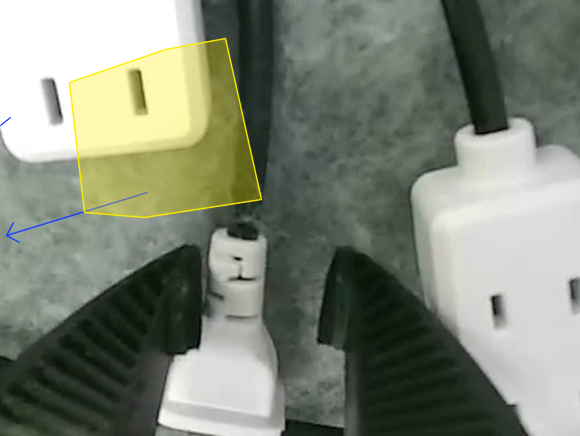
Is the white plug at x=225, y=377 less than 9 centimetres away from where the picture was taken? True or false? False.
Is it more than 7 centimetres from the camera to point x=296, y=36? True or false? True.
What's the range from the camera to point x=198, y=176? Around 12.4 centimetres.
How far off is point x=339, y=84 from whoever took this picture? Around 11.6 centimetres.
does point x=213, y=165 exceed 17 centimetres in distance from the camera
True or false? False.
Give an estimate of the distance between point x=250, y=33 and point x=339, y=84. Around 1.8 centimetres.
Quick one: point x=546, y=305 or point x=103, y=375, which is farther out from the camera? Point x=546, y=305.
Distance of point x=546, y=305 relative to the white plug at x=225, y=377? Around 5.6 centimetres.
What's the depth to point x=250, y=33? Around 10.8 centimetres.
